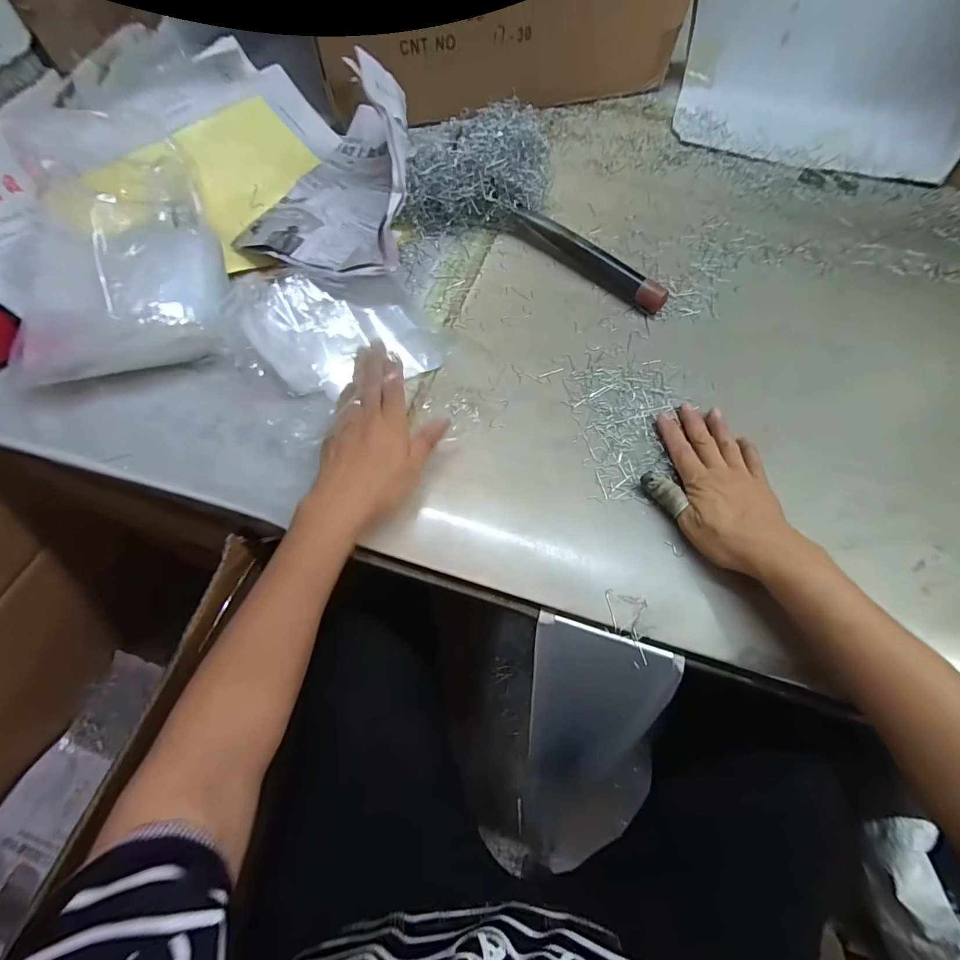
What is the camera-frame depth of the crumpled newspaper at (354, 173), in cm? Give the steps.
Edges: (359, 47), (239, 248)
Actual size parallel to the image plane ≈ 26.2 cm
Size in the image = √((359 − 239)² + (248 − 47)²) = 234 px
Focal length ≈ 440 px
Depth = focal length × actual size ÷ size in the image = 440 × 26.2 ÷ 234 = 49.3 cm
